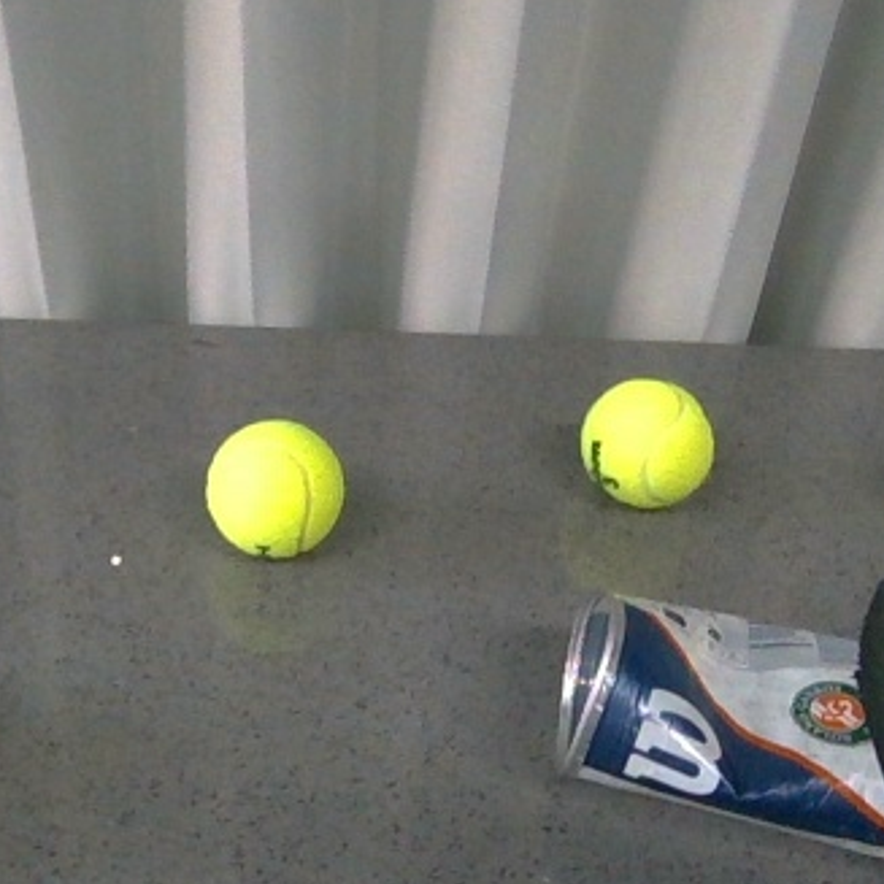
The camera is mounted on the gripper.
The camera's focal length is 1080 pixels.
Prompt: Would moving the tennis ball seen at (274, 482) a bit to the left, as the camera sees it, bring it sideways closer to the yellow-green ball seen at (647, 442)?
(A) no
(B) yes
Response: A

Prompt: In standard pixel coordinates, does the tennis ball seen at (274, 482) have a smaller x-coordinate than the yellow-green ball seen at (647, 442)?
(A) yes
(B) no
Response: A

